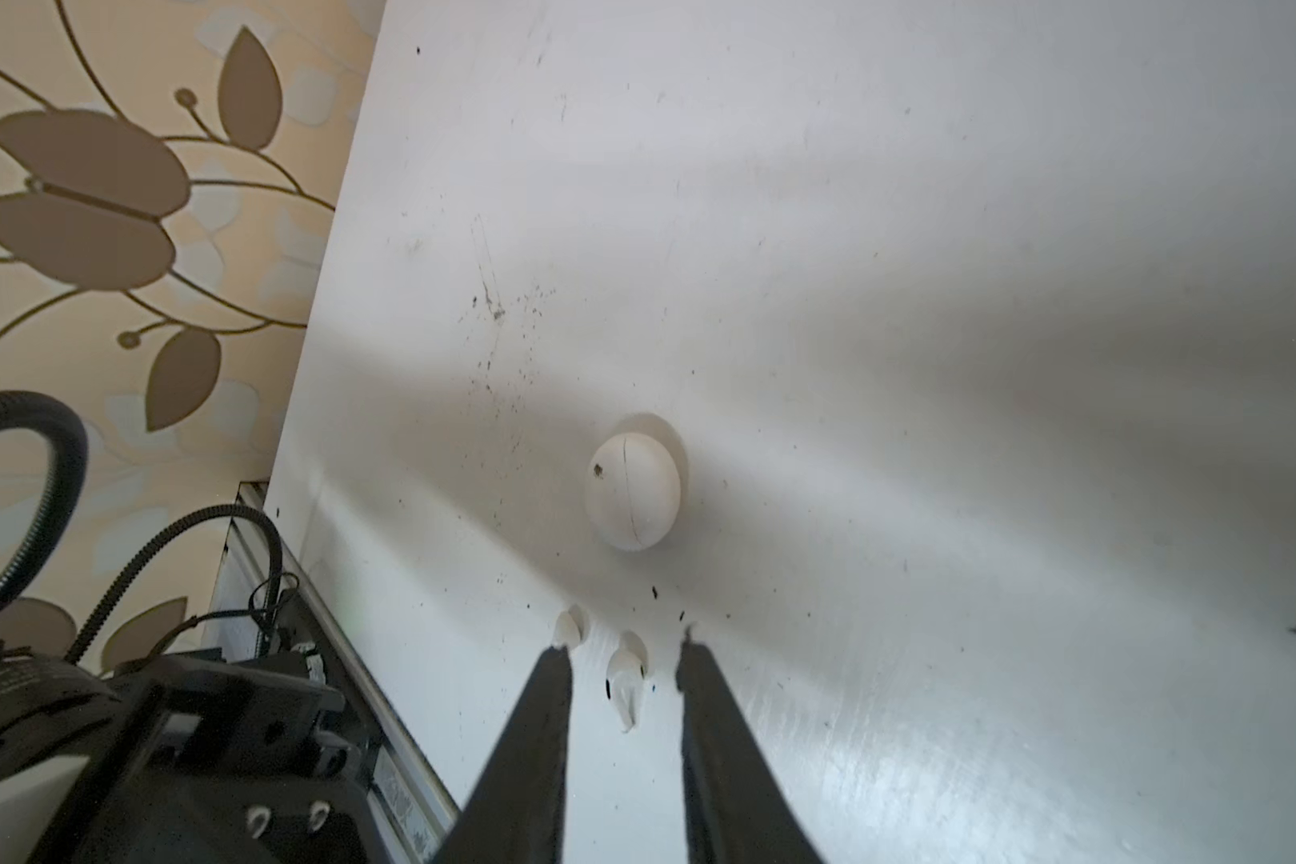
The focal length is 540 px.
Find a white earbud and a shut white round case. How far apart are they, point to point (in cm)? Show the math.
White earbud: pixel (626, 681), depth ~ 24.0 cm
Shut white round case: pixel (634, 490), depth ~ 23.6 cm
Difference in the image plane ~ 8.0 cm
Depth difference = 24.0 - 23.6 = 0.4 cm
Distance = sqrt(difference in the image plane**2 + depth difference**2) = sqrt(8.0**2 + 0.4**2) = 8.0 cm
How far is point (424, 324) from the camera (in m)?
0.419
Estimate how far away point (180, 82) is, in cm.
52.7
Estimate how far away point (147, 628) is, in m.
0.608
